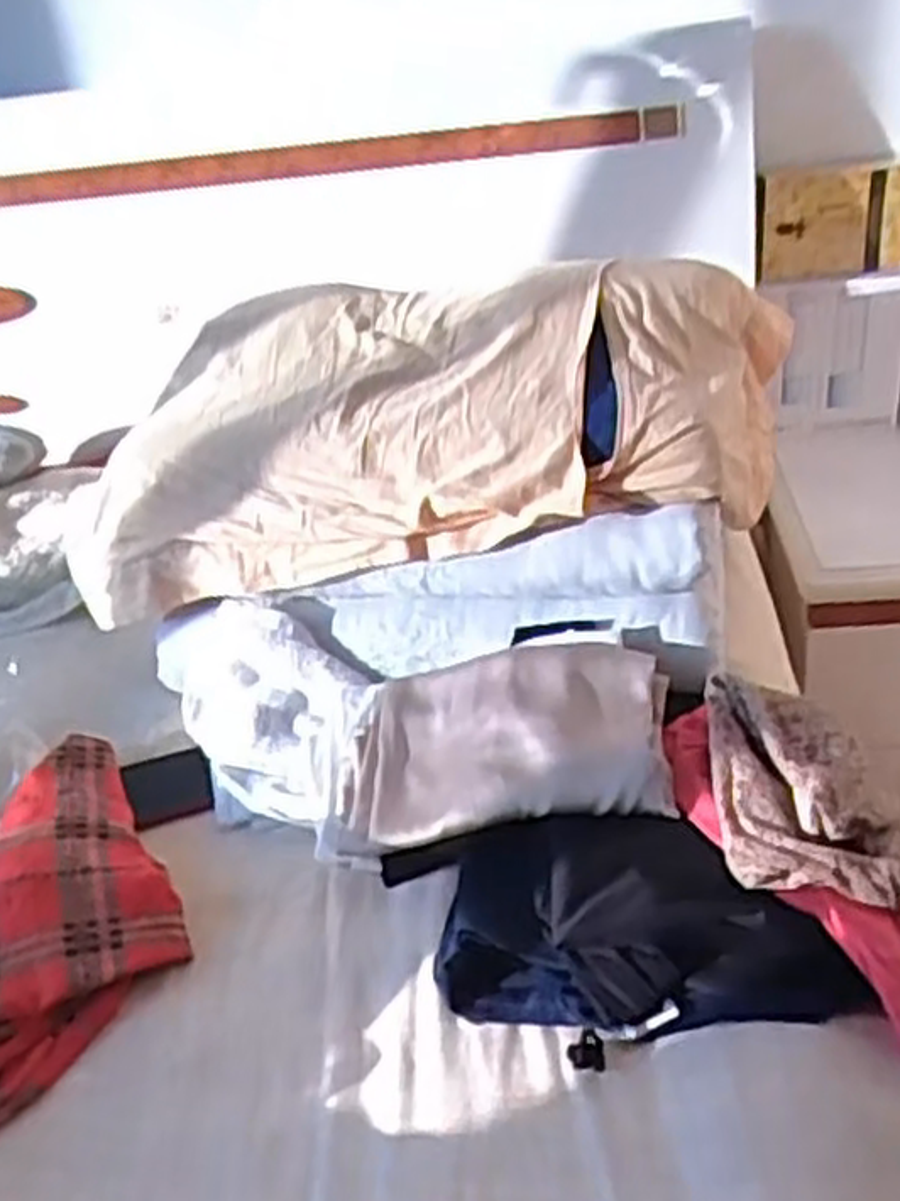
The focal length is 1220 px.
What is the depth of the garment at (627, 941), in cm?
89.1
